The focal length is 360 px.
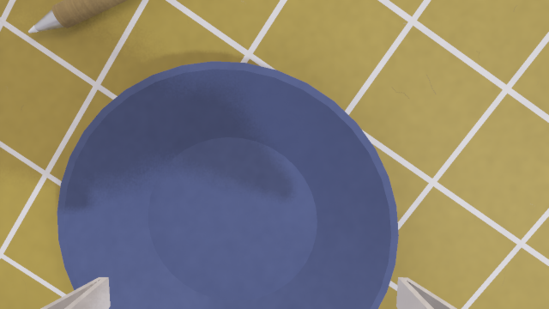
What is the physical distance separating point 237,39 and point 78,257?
0.120 m

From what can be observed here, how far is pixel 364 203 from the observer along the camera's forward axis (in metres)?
0.152

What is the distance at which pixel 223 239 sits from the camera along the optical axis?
0.172 m

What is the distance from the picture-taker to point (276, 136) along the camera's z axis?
160mm

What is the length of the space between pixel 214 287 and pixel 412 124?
0.402 ft

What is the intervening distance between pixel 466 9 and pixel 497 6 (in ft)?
0.042

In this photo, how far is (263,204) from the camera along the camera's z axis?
0.553ft

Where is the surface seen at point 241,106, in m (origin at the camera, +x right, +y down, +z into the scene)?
(-0.014, -0.021, 0.153)

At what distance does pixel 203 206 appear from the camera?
0.170 meters

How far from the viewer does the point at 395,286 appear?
176mm

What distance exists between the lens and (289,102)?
0.479ft

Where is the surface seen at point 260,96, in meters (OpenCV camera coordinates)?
(-0.006, -0.024, 0.148)

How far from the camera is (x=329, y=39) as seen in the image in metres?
0.159

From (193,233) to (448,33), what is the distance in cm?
14.7
